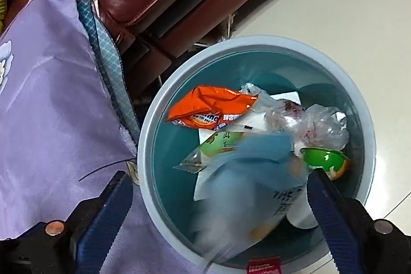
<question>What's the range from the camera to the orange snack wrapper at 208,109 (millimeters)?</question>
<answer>278 millimeters or so.</answer>
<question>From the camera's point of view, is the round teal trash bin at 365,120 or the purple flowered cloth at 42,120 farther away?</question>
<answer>Looks like the purple flowered cloth.</answer>
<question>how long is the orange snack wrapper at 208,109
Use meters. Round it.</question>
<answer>I'd guess 0.08 meters.</answer>
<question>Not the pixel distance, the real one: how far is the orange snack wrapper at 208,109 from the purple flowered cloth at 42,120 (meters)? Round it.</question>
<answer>About 0.20 meters.</answer>
